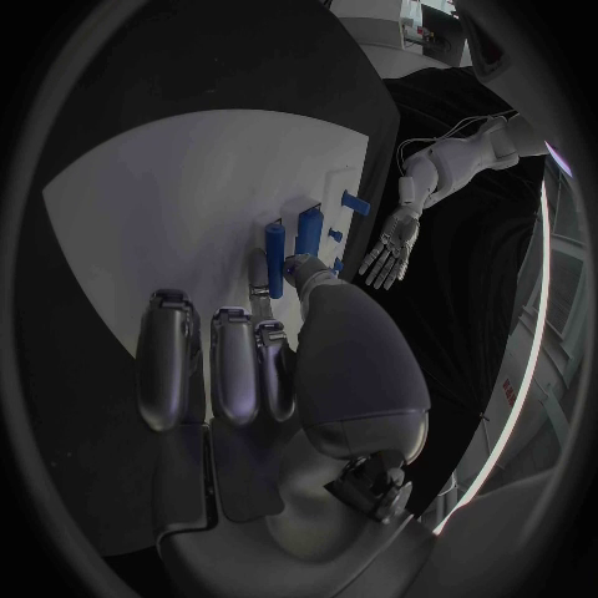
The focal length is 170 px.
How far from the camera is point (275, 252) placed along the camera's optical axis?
126mm

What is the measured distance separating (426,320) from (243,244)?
877mm

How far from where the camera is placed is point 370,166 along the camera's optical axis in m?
0.32

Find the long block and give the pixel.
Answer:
[274, 256]

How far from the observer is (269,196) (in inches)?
4.99

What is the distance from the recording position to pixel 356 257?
584mm

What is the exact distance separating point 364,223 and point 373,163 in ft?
0.55

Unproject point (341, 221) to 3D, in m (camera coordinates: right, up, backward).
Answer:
(0.083, 0.108, -0.277)

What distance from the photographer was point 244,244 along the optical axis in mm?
127

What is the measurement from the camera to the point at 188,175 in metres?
0.07

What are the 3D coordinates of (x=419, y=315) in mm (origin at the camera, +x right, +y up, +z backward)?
(609, -69, -690)

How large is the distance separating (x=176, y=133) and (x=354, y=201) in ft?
0.75

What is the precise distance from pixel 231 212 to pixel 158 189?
50mm

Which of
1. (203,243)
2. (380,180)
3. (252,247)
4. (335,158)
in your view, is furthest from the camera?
(380,180)

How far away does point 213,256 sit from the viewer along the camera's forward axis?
0.351ft

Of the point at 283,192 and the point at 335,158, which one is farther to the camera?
the point at 335,158

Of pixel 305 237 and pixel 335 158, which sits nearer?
pixel 305 237

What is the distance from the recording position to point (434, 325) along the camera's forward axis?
2.124ft
